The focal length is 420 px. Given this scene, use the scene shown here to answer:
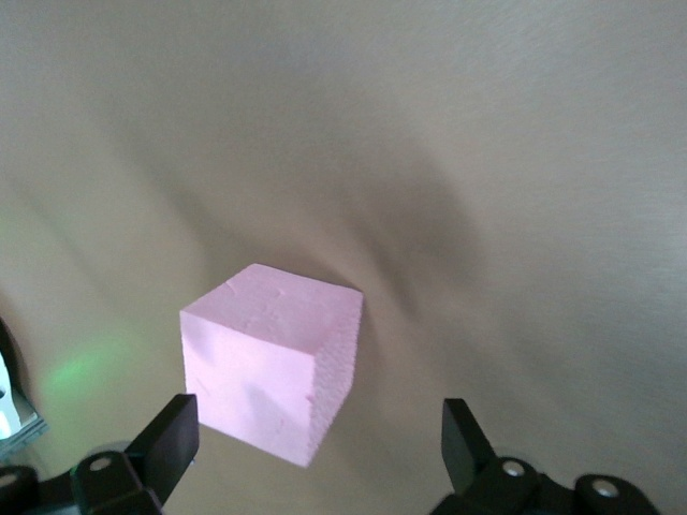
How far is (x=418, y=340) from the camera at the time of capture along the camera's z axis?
205 mm

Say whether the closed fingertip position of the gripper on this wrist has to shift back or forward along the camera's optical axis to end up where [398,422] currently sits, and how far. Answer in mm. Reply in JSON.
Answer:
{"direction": "forward", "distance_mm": 62}

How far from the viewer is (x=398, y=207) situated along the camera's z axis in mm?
185

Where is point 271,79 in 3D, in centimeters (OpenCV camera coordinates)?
(-3.4, -8.2, 18.6)

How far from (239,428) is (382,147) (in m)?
0.140

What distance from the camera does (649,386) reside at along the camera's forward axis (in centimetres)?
17.3

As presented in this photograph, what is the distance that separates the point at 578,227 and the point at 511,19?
0.266ft

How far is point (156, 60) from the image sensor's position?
203 mm

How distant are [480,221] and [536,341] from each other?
60mm

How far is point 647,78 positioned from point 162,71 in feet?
0.674

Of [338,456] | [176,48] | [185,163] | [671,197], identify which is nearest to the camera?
[671,197]

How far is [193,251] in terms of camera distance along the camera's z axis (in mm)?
236

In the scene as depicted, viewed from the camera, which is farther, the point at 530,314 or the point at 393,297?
the point at 393,297

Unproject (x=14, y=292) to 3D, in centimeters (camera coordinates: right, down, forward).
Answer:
(-25.4, 2.3, 31.5)

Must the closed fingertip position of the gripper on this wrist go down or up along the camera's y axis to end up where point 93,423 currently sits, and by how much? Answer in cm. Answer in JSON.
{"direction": "down", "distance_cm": 7.0}

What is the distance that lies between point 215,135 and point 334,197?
0.069m

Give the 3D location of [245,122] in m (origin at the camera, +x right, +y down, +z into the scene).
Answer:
(-0.048, -0.066, 0.197)

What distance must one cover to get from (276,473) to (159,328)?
0.408 feet

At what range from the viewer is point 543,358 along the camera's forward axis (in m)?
0.185

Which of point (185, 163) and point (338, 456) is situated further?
point (338, 456)

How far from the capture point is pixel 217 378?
0.594 ft

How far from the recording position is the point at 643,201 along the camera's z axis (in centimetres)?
15.1

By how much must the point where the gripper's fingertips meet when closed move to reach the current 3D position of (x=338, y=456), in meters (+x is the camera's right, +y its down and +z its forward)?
(0.005, 0.056, 0.088)

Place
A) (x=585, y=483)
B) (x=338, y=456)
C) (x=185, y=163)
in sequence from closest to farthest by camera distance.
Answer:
(x=585, y=483) → (x=185, y=163) → (x=338, y=456)

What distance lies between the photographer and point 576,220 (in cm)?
16.1

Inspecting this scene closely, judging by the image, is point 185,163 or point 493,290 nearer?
point 493,290

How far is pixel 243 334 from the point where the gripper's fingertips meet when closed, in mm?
46
